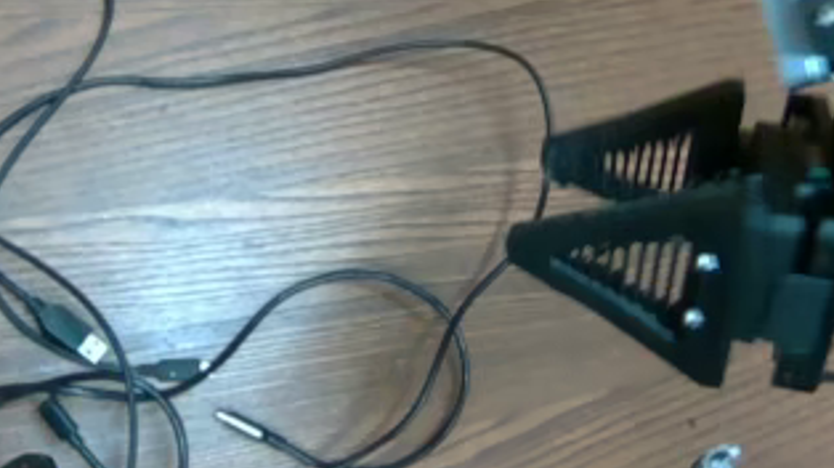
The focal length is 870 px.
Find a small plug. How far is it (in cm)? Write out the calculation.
Pixel: (65, 328)
Edges: (31, 303), (101, 355)
Span in pixels = √((101 − 31)² + (355 − 303)²) = 87 px
Actual span ≈ 4.7 cm
Distance = focal length × actual span ÷ span in pixels = 870 × 4.7 ÷ 87 = 47.0 cm
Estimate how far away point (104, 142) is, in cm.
50.5
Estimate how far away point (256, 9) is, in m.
0.56
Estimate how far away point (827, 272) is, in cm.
25.3
